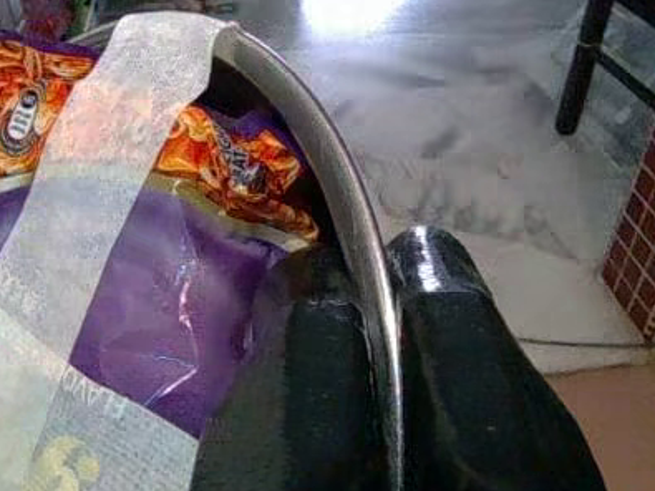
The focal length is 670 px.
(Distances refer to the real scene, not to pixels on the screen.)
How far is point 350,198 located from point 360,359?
32 mm

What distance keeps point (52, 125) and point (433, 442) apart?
0.105 meters

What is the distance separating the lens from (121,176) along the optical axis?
0.373 ft

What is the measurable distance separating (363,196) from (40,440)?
68mm

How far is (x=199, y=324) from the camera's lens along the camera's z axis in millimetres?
105

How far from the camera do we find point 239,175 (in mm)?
108

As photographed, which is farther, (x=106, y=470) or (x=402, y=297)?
(x=106, y=470)

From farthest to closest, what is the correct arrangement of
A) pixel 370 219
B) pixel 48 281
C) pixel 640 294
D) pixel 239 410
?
pixel 640 294 > pixel 48 281 > pixel 370 219 > pixel 239 410

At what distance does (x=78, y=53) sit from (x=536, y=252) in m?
1.135

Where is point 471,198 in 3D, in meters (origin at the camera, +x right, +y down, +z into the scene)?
(0.277, -0.092, 1.307)

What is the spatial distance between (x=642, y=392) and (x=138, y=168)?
103.3cm

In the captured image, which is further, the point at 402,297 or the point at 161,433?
the point at 161,433

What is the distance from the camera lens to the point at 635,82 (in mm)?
1225

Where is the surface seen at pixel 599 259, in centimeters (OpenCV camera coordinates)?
(46.8, 2.4, 117.8)

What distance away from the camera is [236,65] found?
0.115 metres

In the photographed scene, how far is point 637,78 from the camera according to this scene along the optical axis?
1.243 metres

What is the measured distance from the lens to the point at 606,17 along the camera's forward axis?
1271mm

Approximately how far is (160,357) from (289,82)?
49 millimetres

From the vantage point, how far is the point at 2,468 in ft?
0.383

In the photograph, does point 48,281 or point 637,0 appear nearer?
point 48,281

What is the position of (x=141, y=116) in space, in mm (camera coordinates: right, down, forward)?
(-32, -22, 116)

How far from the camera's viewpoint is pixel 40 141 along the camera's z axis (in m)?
0.134

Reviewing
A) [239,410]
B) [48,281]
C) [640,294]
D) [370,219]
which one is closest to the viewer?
[239,410]
